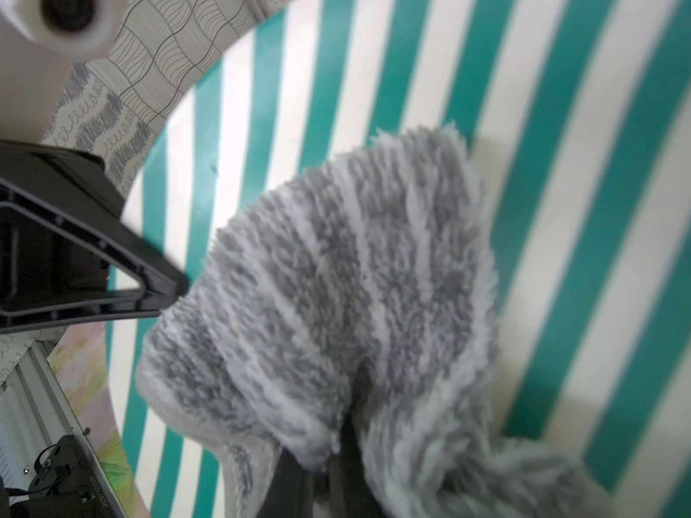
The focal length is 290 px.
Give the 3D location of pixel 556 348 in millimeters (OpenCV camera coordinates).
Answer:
(53, 21, 79)

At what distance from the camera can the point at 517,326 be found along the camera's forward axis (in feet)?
0.268

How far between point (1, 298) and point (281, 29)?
0.440 ft

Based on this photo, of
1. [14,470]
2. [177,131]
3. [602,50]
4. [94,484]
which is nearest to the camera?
[602,50]

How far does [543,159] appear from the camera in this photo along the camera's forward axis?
7.4 centimetres

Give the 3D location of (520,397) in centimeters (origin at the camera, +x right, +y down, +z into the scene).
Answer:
(4.8, 3.6, 8.6)

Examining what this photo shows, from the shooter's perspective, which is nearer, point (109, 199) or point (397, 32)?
point (397, 32)

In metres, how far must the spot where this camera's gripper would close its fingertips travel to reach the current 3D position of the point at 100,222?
0.102

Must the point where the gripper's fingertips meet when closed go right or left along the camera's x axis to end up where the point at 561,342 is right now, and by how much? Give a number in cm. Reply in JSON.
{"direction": "right", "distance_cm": 6.3}

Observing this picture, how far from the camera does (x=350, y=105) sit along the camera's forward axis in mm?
82

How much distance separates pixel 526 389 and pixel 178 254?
118 mm

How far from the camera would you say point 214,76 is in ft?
0.289

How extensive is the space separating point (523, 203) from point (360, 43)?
0.190 feet

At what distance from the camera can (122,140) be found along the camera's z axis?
18.28 inches

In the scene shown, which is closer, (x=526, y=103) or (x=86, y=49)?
(x=526, y=103)

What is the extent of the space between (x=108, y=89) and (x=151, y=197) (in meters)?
0.505

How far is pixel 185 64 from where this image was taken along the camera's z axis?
51.5 centimetres

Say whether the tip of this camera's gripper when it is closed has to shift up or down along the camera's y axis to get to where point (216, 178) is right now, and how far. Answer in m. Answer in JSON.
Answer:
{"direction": "up", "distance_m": 0.075}

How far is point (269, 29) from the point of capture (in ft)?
0.267

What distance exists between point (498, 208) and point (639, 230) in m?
0.028

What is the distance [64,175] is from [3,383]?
60.2 cm

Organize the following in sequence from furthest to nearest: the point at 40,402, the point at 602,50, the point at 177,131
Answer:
the point at 40,402 → the point at 177,131 → the point at 602,50

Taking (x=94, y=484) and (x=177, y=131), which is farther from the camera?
(x=94, y=484)

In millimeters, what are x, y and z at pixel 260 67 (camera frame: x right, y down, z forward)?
(-26, -54, 85)

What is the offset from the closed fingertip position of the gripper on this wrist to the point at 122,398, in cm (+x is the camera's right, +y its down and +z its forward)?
(-8.9, 0.8, 2.3)

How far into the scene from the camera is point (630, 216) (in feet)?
0.234

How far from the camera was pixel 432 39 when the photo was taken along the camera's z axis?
75 millimetres
